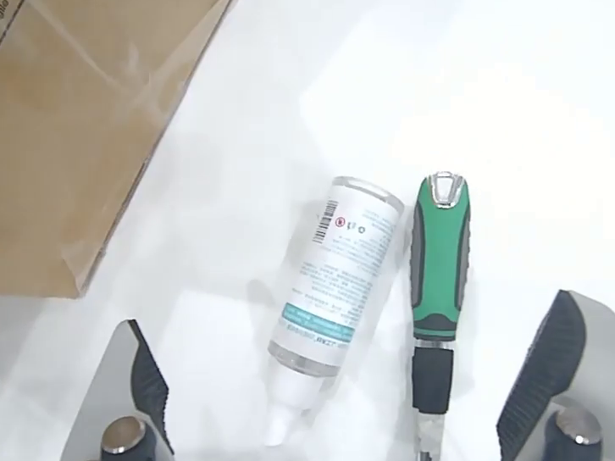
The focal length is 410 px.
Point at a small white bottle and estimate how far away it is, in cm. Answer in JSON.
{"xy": [348, 247], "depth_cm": 19.5}
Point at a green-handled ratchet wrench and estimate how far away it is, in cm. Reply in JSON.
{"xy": [438, 243], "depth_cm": 19.9}
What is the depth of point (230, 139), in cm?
24.4
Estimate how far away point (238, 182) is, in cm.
24.1
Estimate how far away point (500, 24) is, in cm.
23.8
